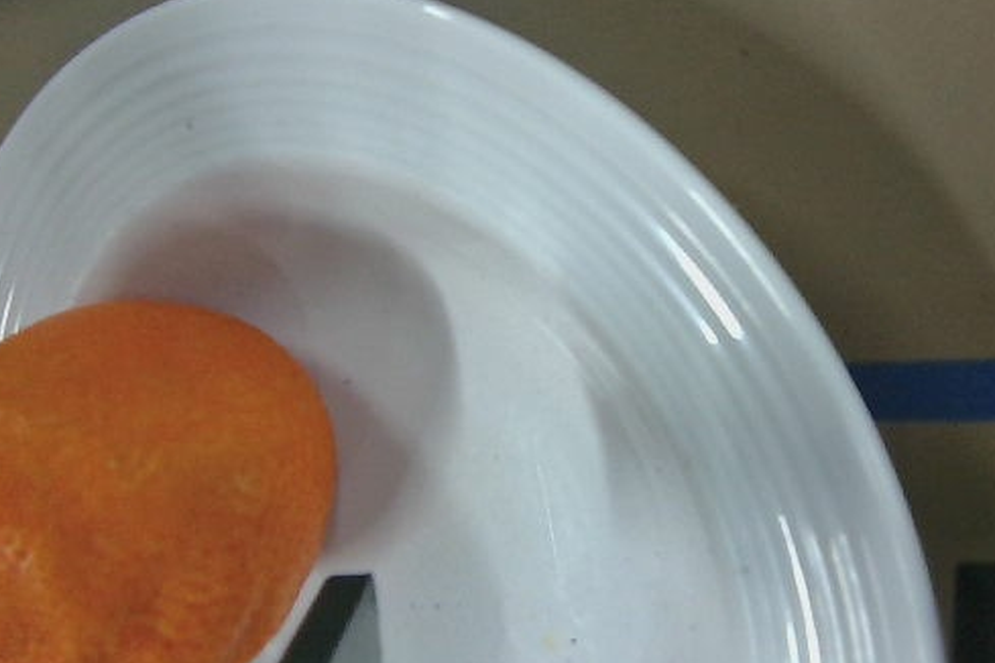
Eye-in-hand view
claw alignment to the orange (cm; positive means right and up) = [-8.7, 2.2]
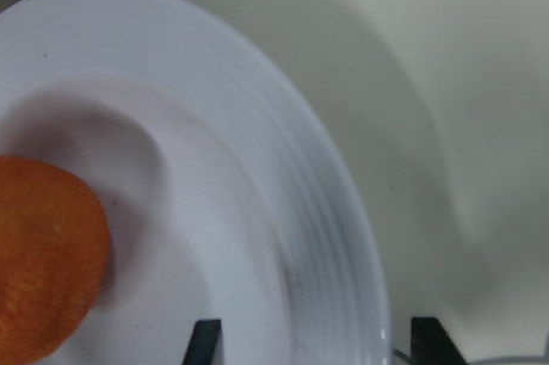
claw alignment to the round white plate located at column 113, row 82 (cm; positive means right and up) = [-6.9, 7.6]
